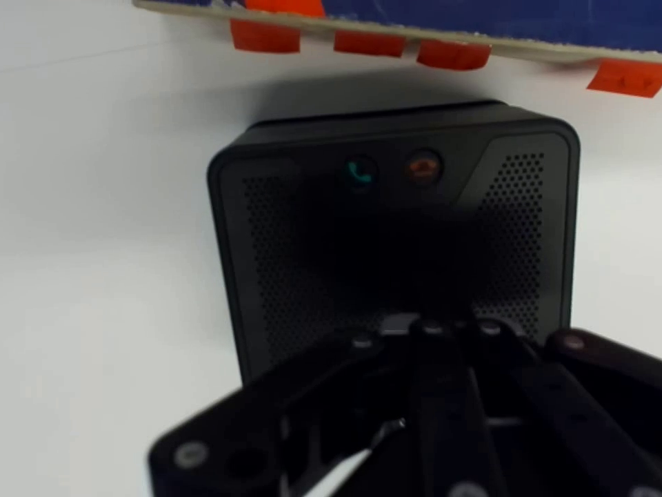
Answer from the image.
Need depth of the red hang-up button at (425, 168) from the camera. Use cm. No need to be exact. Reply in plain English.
The red hang-up button at (425, 168) has a depth from the camera of 16 centimeters.
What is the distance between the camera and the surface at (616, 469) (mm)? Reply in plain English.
Looking through the camera, the surface at (616, 469) is about 73 millimeters away.
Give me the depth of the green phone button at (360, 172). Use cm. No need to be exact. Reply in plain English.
The estimated depth of the green phone button at (360, 172) from the camera is 16 centimeters.
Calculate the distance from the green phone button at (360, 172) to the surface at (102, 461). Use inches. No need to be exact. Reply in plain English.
The distance from the green phone button at (360, 172) to the surface at (102, 461) is 9 inches.
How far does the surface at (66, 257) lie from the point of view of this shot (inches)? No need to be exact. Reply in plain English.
The surface at (66, 257) is at a depth of 10 inches.
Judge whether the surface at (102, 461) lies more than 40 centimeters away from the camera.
No
